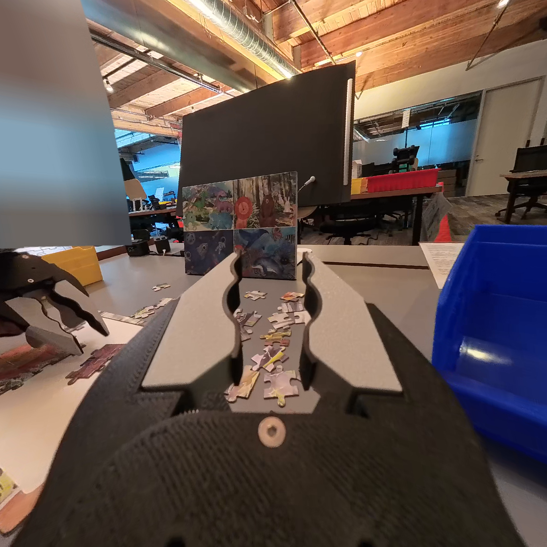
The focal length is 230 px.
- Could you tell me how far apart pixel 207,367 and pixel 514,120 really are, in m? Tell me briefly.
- The actual distance between pixel 207,367 and pixel 514,120 is close to 7.94 meters.
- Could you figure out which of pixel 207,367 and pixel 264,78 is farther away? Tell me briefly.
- Of pixel 207,367 and pixel 264,78, the camera is farther from pixel 264,78.
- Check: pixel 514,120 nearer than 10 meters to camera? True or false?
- True.
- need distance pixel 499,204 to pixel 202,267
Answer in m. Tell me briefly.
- Going straight from pixel 499,204 to pixel 202,267 covers 6.49 meters.
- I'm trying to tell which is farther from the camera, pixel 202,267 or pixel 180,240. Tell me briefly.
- Of the two, pixel 202,267 and pixel 180,240, the farther is pixel 180,240.
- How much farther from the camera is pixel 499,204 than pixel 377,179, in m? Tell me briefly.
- The depth gap between pixel 377,179 and the farther pixel 499,204 is 3.18 meters.
